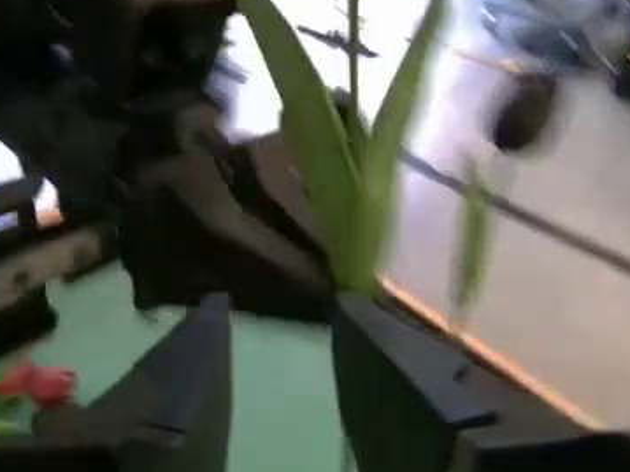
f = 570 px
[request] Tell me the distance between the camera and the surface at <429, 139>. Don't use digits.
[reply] two hundred sixty-four centimetres
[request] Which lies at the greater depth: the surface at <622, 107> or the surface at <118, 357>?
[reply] the surface at <622, 107>
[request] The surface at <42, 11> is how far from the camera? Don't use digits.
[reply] twenty centimetres
